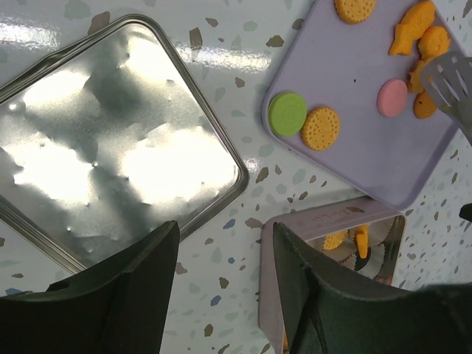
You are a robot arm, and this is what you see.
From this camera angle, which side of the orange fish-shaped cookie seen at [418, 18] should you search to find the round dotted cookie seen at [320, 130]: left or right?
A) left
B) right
A) left
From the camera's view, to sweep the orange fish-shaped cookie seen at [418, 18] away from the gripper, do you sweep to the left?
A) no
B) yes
A) no
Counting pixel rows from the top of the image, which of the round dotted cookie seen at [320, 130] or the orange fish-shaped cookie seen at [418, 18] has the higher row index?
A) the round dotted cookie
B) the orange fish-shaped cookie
A) the round dotted cookie
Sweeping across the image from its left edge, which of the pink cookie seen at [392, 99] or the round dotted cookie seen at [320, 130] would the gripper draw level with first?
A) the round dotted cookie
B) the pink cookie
A) the round dotted cookie
